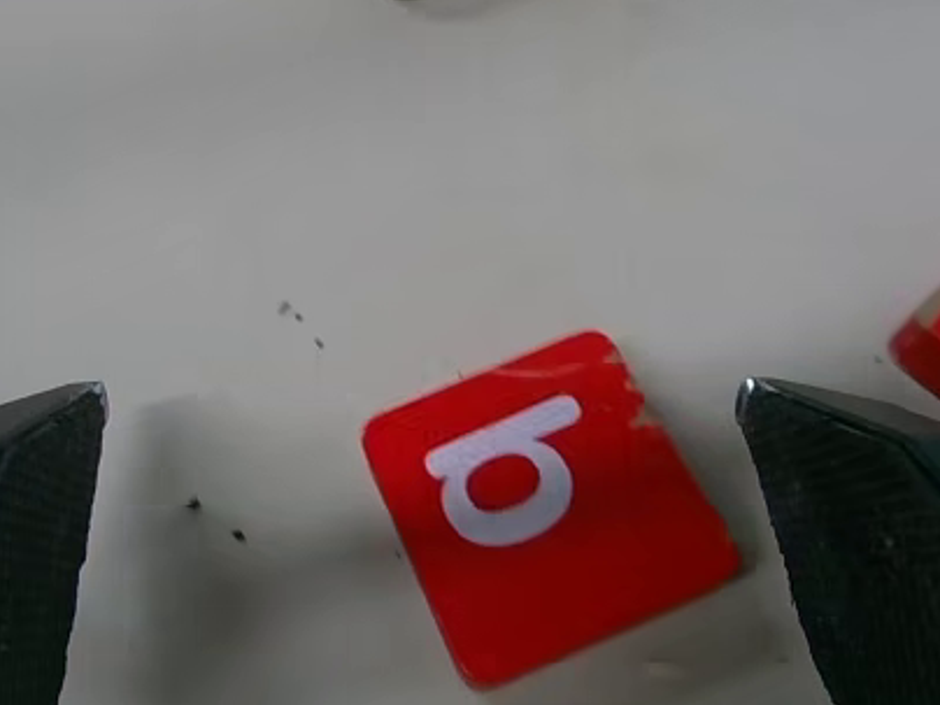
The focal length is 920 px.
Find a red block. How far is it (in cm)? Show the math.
Position in the image: (557, 522)
Edge pixels: (492, 371), (607, 635)
Span in the image = √((607 − 492)² + (635 − 371)²) = 288 px
Physical span ≈ 3.0 cm
Distance from the camera = focal length × physical span ÷ span in the image = 920 × 3.0 ÷ 288 = 9.6 cm
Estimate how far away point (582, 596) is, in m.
0.09
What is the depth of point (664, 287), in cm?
11.6
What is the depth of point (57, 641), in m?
0.08
